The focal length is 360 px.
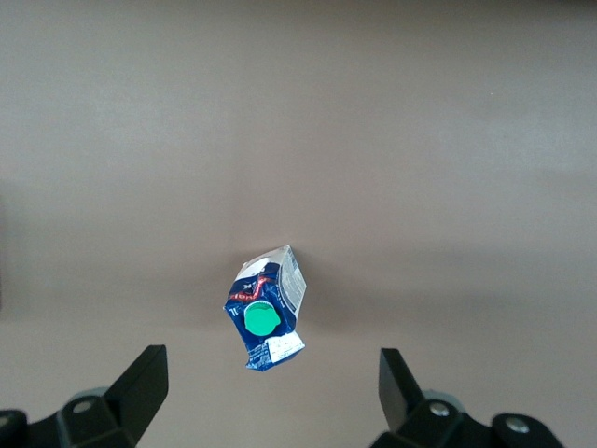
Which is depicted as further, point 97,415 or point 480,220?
point 480,220

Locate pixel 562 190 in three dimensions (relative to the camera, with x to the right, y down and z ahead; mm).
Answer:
(378, -50, 515)

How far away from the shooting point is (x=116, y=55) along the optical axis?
49.7 centimetres

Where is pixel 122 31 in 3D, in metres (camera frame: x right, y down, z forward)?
(-0.245, -0.268, 0.493)

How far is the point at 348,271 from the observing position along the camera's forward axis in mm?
538

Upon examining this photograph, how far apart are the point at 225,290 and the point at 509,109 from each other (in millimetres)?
485

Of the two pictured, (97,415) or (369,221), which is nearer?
(97,415)

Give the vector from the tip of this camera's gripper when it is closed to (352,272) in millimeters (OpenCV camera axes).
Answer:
(87, 10, 374)

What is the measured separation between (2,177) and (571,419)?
37.25 inches

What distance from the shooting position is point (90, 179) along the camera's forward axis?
523 mm

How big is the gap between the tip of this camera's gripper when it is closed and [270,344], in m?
0.20

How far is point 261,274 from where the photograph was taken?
15.47 inches

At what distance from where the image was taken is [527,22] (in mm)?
483

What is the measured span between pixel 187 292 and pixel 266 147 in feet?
0.81

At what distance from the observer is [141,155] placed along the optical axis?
517 millimetres

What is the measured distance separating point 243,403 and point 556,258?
527mm

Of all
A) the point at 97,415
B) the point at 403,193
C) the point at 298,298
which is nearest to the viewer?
the point at 97,415

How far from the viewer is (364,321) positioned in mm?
549

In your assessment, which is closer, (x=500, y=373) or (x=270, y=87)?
(x=270, y=87)

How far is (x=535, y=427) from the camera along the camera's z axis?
0.09 meters

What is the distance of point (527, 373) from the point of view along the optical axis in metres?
0.56

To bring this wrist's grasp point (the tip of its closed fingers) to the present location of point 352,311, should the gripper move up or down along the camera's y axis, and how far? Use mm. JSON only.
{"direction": "down", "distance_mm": 70}

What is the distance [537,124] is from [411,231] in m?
0.23

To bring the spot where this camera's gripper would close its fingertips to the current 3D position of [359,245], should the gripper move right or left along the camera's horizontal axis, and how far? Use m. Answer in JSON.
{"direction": "right", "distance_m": 0.097}

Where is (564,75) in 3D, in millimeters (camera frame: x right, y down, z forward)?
(363, -207, 492)

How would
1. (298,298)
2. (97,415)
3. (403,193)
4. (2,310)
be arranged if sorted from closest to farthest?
(97,415) < (298,298) < (403,193) < (2,310)

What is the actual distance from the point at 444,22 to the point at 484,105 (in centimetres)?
12.4
